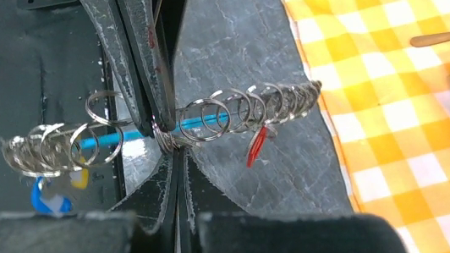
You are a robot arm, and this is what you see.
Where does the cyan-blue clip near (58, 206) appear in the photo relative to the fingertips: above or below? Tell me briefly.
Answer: In the photo, the cyan-blue clip near (58, 206) is below the fingertips.
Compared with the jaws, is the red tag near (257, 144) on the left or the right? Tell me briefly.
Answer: To reach the red tag near (257, 144), the hand has to go right.
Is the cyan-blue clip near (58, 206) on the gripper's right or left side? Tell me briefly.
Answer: Relative to the gripper, the cyan-blue clip near (58, 206) is on the left.
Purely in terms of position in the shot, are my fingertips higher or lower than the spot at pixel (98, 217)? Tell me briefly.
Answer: The fingertips are higher in the shot.
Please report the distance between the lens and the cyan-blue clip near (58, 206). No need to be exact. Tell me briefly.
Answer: The camera sees the cyan-blue clip near (58, 206) at a depth of 0.28 m.
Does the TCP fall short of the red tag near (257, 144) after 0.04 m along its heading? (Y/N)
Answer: Y
